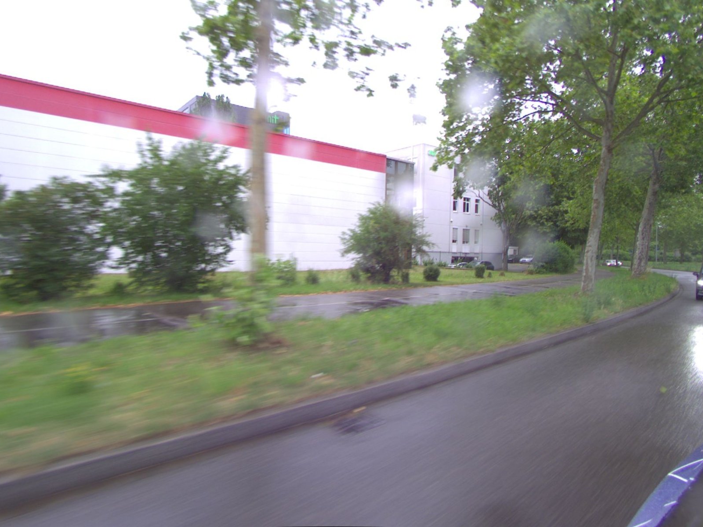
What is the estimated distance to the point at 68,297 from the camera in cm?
1211

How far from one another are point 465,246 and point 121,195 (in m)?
50.1

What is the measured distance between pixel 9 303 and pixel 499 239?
2335 inches

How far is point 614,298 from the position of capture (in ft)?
48.4

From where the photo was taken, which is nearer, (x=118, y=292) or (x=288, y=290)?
(x=118, y=292)

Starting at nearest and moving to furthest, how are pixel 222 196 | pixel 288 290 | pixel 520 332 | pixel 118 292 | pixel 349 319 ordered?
1. pixel 520 332
2. pixel 349 319
3. pixel 118 292
4. pixel 288 290
5. pixel 222 196

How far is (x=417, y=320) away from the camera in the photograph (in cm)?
928

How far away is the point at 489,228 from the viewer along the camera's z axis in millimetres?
60298

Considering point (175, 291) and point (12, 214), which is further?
point (175, 291)

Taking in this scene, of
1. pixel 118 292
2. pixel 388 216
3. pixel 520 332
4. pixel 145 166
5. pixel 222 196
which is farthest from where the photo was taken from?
pixel 222 196

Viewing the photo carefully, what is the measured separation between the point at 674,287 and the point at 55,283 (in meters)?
25.8

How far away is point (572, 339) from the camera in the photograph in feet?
28.8

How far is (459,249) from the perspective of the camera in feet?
183

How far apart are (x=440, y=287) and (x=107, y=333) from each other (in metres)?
14.0

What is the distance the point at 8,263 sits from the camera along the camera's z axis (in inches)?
376

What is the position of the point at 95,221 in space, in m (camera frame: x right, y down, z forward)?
(-7.27, -1.16, 12.05)

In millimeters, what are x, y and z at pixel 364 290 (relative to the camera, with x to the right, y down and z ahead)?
(469, 973, 16077)

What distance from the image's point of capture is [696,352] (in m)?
7.56

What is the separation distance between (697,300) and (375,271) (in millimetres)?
12486

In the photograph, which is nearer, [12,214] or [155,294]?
[12,214]

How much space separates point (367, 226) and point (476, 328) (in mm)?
10888

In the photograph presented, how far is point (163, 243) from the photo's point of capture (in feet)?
40.9

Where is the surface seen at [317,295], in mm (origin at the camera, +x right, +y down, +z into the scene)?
(-1115, 1001, 14021)
